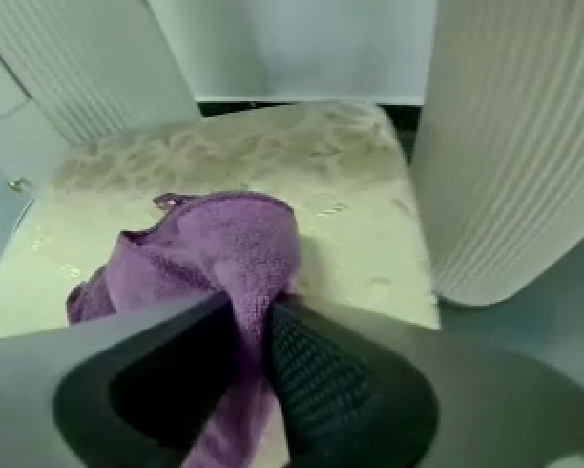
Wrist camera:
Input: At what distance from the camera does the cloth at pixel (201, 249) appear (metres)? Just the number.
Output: 0.112
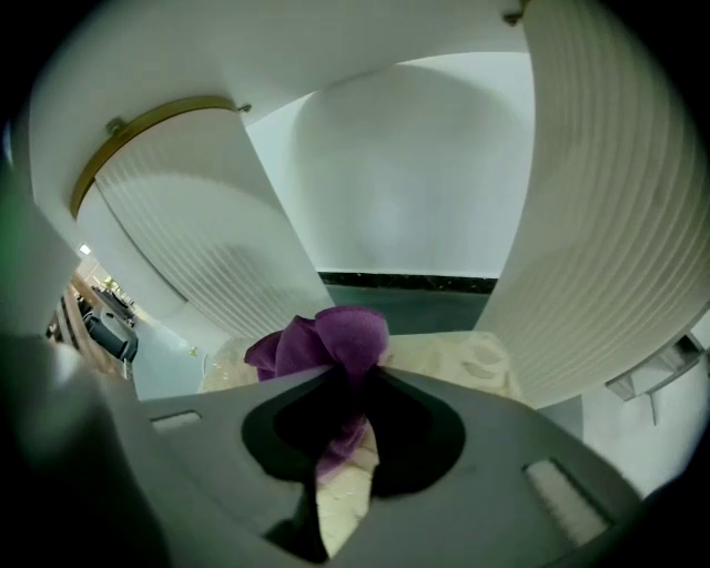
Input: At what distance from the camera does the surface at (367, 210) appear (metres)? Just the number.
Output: 0.510
